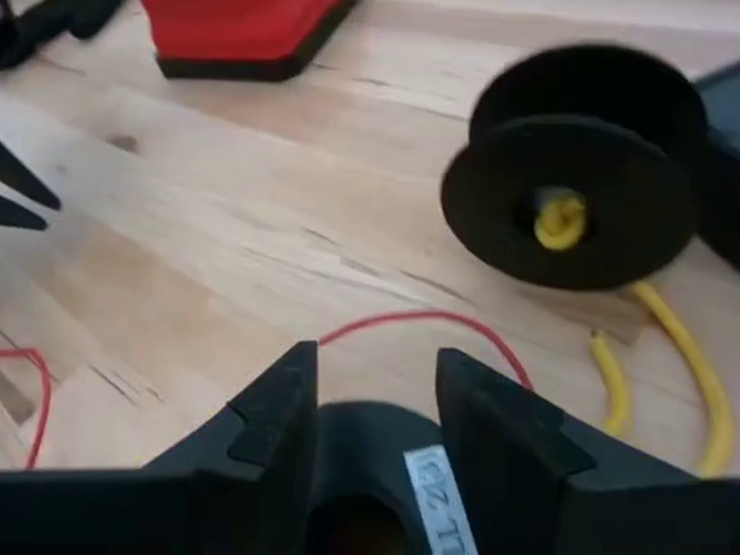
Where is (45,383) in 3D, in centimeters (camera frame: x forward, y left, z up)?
(19.5, 13.4, -4.4)

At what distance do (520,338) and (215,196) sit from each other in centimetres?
15.8

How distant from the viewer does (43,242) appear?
0.824 feet

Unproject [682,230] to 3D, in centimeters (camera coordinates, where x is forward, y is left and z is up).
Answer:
(13.5, -8.1, 1.2)

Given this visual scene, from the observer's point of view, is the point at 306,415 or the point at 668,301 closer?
the point at 306,415

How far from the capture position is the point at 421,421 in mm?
154

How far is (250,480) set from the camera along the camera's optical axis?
4.9 centimetres

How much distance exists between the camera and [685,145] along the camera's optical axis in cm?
14.4

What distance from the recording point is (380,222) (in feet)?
0.681

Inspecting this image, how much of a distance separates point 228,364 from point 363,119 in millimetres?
141

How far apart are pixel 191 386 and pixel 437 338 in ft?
0.297

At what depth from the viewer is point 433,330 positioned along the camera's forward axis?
0.172m

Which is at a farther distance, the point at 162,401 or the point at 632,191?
the point at 162,401

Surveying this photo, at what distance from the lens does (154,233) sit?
23.5cm

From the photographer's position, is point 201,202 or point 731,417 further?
point 201,202

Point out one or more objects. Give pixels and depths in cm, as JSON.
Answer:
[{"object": "black round spool", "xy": [578, 171], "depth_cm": 13.2}]

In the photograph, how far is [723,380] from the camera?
0.473ft

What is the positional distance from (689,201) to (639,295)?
0.041 m
